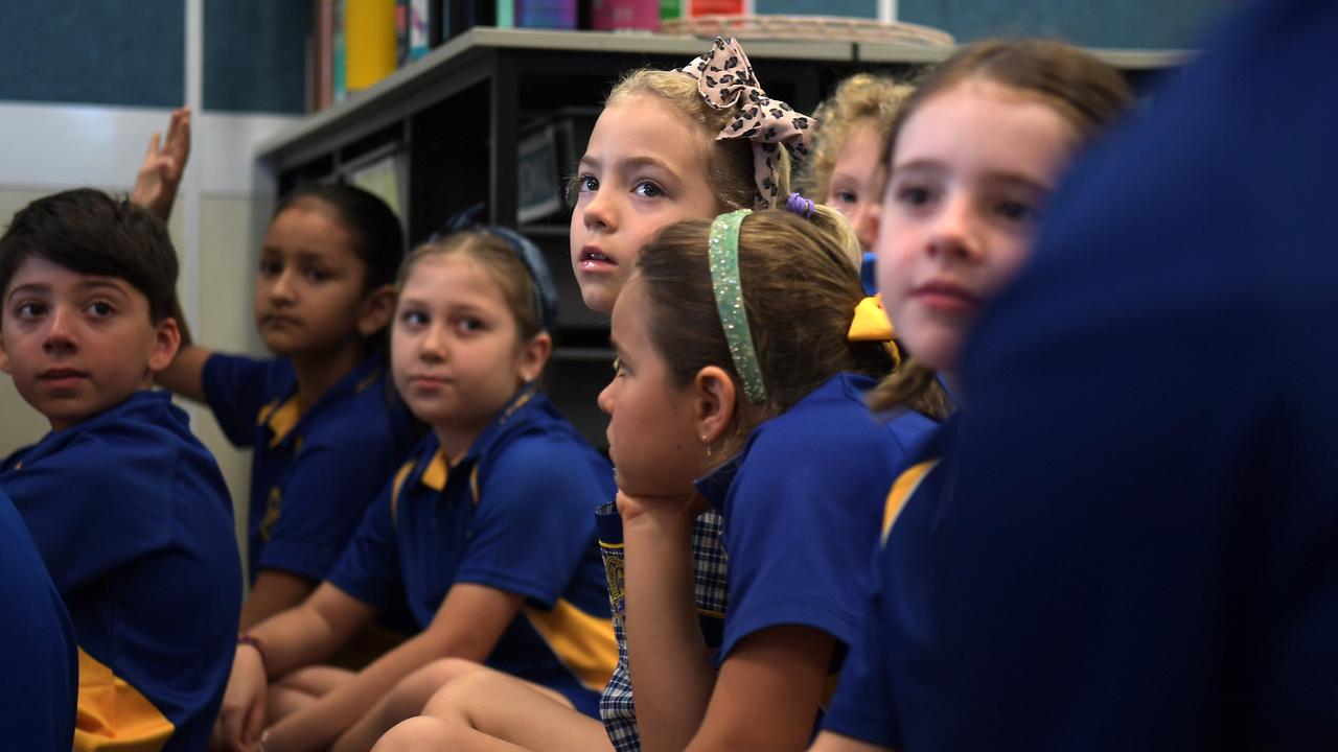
(1) Depth to the leopard print hair bow, please.
Solution: 2.00 metres
(2) Camera-to-green sequined headband range?
Solution: 1.71 metres
(3) Now determine: the blue school uniform shirt at column 782, row 532 or the black shelving unit, which is farther from the camera?
Solution: The black shelving unit
